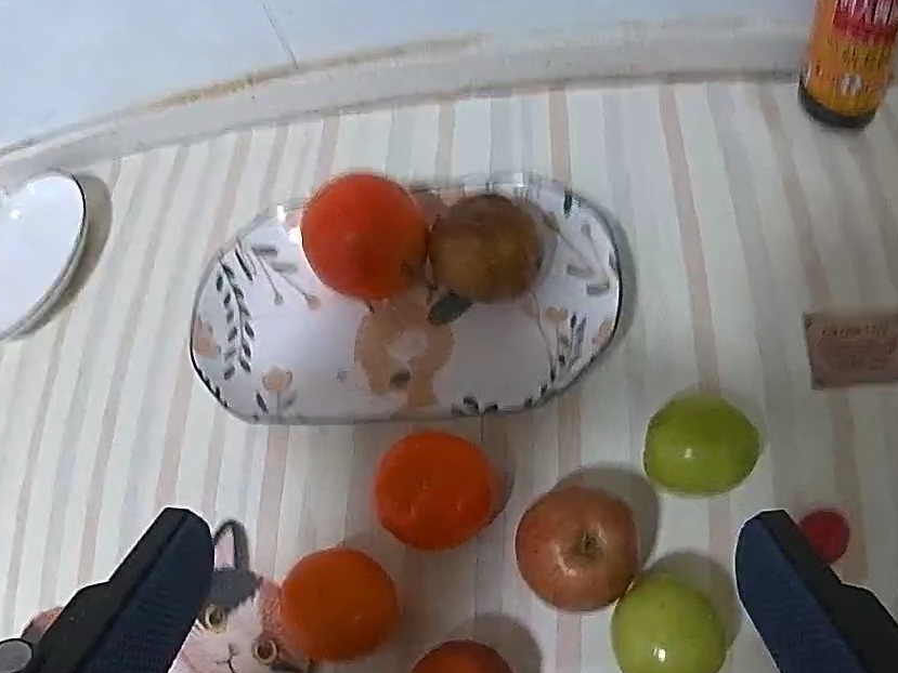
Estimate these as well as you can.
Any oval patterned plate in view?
yes
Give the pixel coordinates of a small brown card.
862,350
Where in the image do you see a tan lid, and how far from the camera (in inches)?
I don't see a tan lid.
